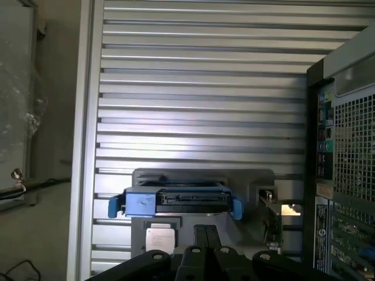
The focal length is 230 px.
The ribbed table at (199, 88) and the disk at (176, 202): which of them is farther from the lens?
ribbed table
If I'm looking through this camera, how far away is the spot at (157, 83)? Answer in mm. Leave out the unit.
365
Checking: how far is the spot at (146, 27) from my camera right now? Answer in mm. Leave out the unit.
370
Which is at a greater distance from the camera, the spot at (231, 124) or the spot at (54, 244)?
spot at (54, 244)
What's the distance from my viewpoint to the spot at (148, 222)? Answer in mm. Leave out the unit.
338
